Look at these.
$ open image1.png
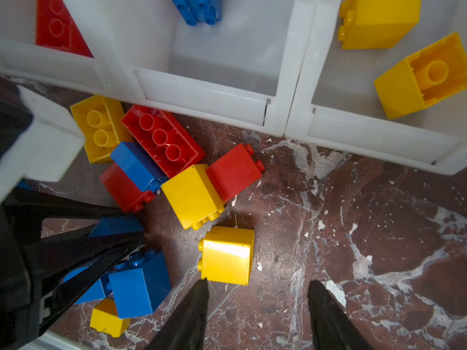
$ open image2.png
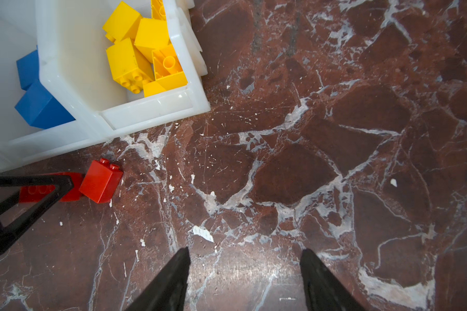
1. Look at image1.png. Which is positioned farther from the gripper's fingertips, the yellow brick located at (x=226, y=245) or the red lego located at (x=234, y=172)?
The red lego.
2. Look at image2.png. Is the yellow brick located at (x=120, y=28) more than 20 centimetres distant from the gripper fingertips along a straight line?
Yes.
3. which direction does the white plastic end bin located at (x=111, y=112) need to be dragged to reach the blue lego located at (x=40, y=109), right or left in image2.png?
Left.
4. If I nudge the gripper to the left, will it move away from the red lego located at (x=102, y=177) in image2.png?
No.
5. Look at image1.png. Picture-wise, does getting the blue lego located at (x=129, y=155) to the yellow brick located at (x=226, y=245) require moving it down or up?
Down.
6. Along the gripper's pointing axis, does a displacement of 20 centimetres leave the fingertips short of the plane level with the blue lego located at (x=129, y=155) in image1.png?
No.
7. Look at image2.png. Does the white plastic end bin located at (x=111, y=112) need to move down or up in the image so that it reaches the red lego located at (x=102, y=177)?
Down.
